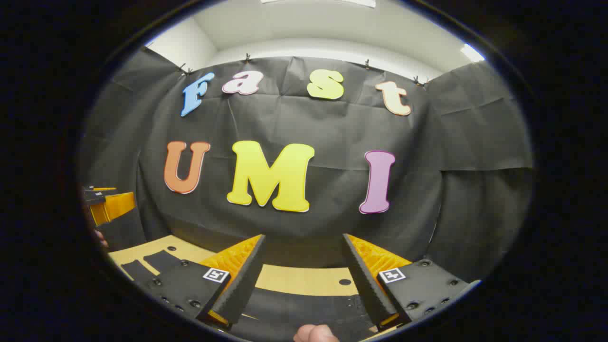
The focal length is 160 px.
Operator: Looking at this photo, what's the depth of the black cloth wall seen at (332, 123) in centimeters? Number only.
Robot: 72.9
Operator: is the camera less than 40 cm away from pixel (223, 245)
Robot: no
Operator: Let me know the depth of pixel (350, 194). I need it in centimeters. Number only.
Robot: 67.5
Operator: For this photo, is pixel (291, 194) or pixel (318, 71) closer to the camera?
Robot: pixel (291, 194)
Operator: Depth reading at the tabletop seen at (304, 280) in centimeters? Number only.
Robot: 48.8
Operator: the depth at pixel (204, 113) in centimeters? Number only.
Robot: 66.7
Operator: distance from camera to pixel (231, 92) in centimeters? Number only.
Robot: 70.4
